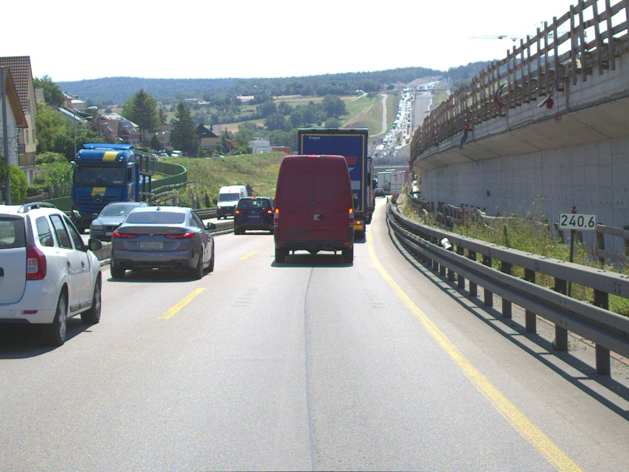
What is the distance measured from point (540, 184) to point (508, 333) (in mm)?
28040

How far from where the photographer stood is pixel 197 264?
25.6 meters

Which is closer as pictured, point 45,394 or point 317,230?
point 45,394

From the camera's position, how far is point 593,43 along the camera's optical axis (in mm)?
27798

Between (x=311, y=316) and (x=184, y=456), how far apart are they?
33.3 feet

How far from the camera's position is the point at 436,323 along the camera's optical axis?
17679 millimetres

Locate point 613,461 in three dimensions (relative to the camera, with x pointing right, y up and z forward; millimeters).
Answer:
(1876, -1405, 8464)

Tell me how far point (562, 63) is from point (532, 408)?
23.1m

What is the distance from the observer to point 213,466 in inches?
312

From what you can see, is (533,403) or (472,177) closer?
(533,403)

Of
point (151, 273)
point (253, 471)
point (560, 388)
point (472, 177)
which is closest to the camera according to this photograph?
point (253, 471)

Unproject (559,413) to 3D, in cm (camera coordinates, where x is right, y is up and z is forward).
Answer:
(186, -134, 1025)

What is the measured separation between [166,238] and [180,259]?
21.0 inches

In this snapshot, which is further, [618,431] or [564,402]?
[564,402]

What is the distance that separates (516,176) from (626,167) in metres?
19.2

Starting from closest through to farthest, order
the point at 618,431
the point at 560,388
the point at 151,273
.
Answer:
the point at 618,431
the point at 560,388
the point at 151,273

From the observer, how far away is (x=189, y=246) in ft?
83.7

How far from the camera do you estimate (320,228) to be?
3200 cm

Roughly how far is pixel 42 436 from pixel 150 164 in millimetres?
52946

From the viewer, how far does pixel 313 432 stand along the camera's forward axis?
9244mm

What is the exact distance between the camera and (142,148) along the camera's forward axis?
6036 cm

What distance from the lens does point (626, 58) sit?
25196 millimetres

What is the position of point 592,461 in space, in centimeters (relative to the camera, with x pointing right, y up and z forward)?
(171, -137, 828)
